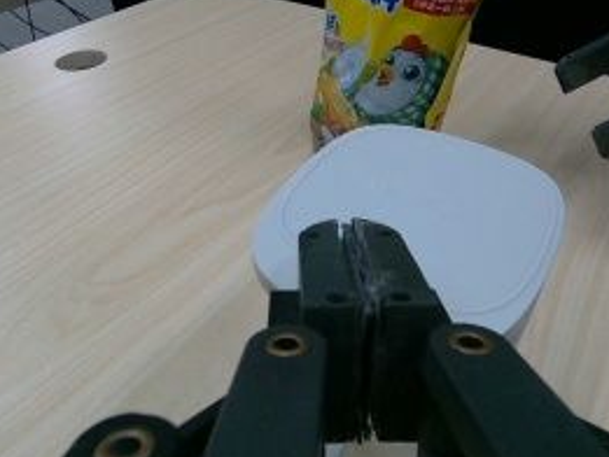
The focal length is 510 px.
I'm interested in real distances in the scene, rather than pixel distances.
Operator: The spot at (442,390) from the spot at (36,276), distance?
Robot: About 26.7 cm
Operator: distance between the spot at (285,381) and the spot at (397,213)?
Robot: About 8.2 cm
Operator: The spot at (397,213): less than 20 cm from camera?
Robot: Yes
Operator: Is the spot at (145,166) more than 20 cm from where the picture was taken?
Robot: Yes
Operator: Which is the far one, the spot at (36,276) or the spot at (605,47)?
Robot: The spot at (605,47)
